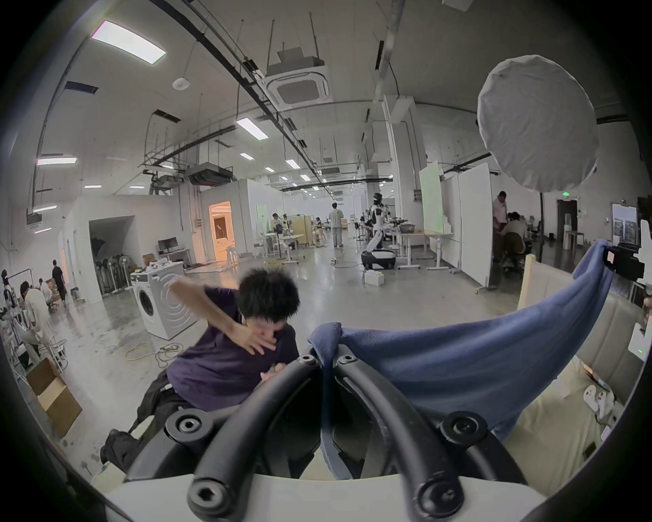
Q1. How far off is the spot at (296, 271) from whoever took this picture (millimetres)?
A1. Estimated at 3836 millimetres.

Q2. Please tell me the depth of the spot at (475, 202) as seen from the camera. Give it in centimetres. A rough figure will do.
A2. Its depth is about 222 centimetres.

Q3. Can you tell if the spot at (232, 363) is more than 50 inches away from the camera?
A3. No

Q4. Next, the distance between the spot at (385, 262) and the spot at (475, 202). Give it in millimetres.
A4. Looks like 1938 millimetres.

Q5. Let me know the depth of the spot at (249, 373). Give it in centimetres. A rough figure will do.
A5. It's roughly 60 centimetres from the lens.

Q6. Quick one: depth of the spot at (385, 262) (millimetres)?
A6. It's about 3547 millimetres away.

